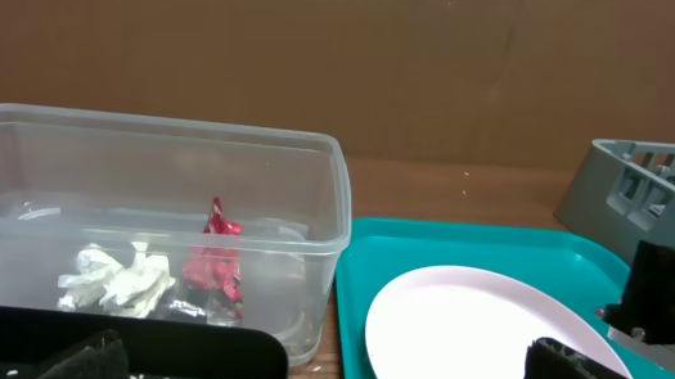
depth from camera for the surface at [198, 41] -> 54.2 cm
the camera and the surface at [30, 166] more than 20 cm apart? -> yes
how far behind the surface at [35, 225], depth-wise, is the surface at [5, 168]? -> 14.2 cm
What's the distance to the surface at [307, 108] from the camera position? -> 59.7 cm
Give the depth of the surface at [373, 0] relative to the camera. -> 53.7 cm
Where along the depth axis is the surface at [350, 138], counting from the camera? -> 62.2 cm
